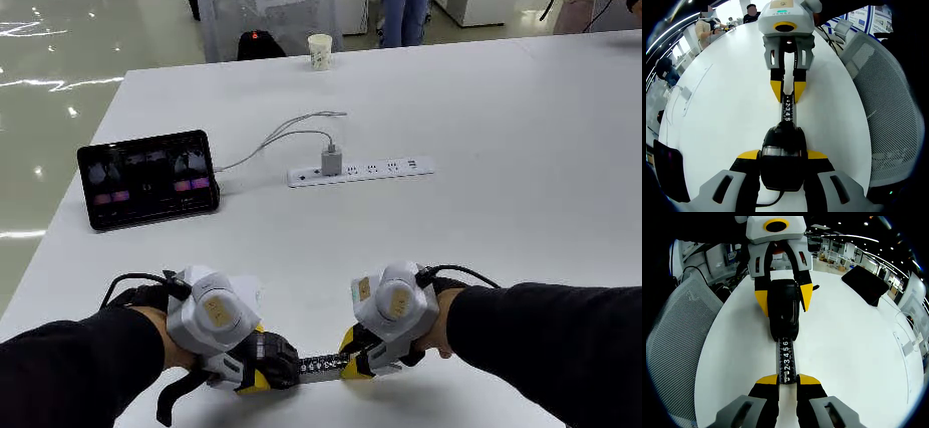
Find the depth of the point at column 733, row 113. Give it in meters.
0.195 m
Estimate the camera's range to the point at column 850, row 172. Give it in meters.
0.119 m
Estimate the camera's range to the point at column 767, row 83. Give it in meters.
0.229 m
